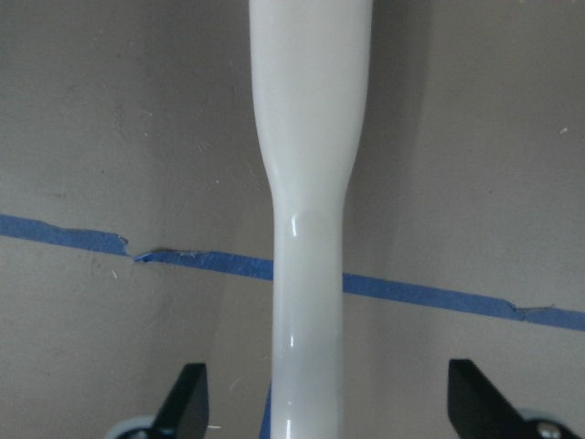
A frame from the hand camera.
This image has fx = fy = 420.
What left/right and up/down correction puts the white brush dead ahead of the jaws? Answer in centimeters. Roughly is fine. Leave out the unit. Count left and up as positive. 1, 12
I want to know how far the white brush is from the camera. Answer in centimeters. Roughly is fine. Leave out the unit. 13
